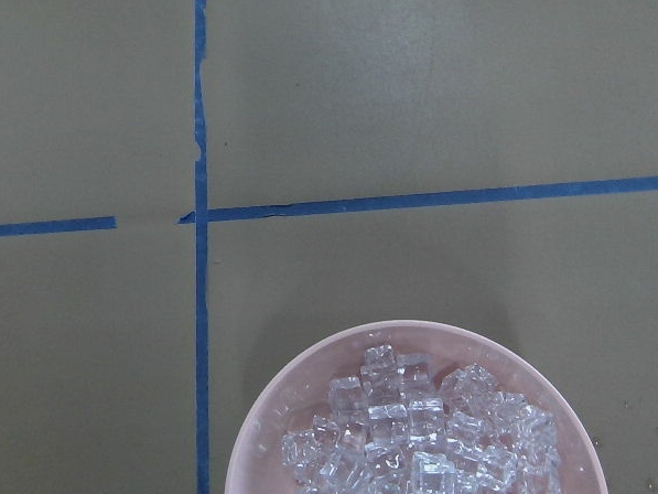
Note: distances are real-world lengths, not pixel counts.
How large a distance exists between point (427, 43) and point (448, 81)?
36 millimetres

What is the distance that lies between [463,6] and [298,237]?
0.741 feet

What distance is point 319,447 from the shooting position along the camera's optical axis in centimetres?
33.7

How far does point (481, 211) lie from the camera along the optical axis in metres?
0.384

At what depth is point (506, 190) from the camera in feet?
1.261

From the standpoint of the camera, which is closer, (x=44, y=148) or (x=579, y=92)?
(x=579, y=92)

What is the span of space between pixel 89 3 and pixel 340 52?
226mm

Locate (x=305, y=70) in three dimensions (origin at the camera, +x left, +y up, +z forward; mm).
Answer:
(19, 143, 413)

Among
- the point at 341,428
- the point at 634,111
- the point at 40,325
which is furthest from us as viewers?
the point at 40,325

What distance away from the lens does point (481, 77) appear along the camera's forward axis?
15.63 inches

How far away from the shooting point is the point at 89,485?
388 millimetres

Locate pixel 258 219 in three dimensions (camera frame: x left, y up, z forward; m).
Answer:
(0.056, 0.021, 0.401)

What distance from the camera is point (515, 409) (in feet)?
1.012

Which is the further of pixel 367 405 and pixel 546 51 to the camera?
pixel 546 51

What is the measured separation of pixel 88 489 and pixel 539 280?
1.231 feet

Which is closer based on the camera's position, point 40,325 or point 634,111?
point 634,111

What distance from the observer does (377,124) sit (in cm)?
40.1

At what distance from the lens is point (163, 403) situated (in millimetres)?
391

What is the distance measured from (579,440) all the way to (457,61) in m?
0.282

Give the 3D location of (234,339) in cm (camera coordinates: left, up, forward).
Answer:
(7.3, -7.1, 39.1)

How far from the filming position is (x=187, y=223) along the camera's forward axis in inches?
16.02

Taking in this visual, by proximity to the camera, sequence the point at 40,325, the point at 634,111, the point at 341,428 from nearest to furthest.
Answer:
the point at 341,428 < the point at 634,111 < the point at 40,325

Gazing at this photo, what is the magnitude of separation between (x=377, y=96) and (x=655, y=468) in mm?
332
